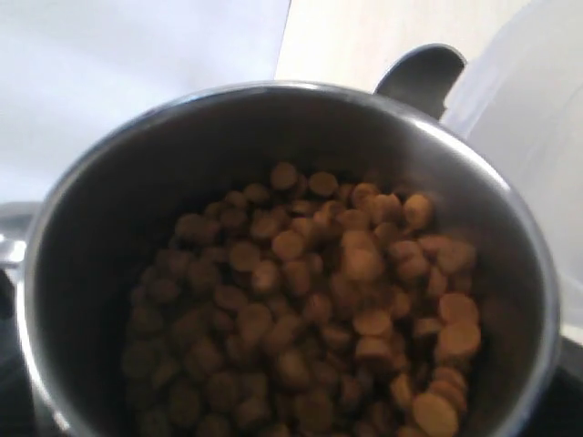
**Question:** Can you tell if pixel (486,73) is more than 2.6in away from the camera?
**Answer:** Yes.

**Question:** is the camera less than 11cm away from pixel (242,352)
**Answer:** Yes.

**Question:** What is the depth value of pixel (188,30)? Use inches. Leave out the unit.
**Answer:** 21.5

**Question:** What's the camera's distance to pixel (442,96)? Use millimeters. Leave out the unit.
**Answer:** 310

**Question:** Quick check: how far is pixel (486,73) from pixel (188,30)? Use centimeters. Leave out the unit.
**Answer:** 48.5

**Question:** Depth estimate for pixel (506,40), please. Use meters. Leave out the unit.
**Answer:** 0.122

